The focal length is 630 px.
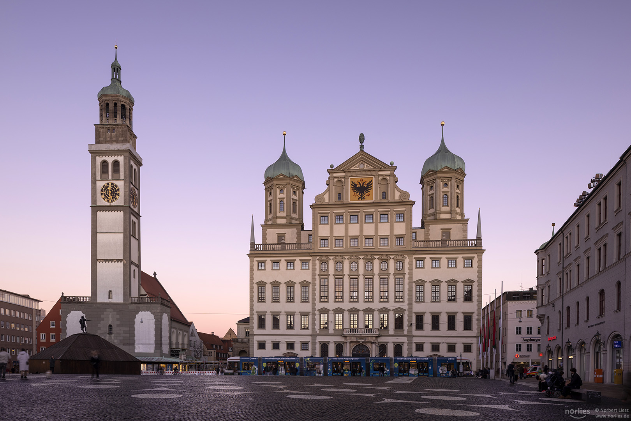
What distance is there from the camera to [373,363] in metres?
71.5

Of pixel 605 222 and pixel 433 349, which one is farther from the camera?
pixel 433 349

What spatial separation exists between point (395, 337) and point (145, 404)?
212 ft

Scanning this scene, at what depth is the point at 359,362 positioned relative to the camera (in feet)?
235

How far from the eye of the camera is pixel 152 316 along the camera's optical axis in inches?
3039

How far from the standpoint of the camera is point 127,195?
77.3 metres

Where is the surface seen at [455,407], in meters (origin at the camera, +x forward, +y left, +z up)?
(19.34, -4.33, -6.09)

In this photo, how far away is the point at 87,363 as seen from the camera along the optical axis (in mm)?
52031

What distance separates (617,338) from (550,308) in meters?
22.7

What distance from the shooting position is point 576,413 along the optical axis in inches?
723

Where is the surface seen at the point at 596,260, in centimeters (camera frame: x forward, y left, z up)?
(4303, -1932, -341)

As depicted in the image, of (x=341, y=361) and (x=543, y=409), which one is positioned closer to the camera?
(x=543, y=409)

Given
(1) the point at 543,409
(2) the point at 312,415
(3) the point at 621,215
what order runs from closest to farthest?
(2) the point at 312,415
(1) the point at 543,409
(3) the point at 621,215

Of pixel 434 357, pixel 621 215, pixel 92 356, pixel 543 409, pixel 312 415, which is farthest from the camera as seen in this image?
pixel 434 357

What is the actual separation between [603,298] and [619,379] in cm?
633

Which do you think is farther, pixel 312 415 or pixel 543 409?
pixel 543 409

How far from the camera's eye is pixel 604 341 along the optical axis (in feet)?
129

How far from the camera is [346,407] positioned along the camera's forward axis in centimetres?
1828

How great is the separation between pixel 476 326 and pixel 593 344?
3589 cm

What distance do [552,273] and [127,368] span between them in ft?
134

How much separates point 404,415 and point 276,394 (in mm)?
8064

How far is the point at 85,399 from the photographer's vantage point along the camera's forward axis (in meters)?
18.2

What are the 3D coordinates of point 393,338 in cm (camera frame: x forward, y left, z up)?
(7944, -985, -1621)
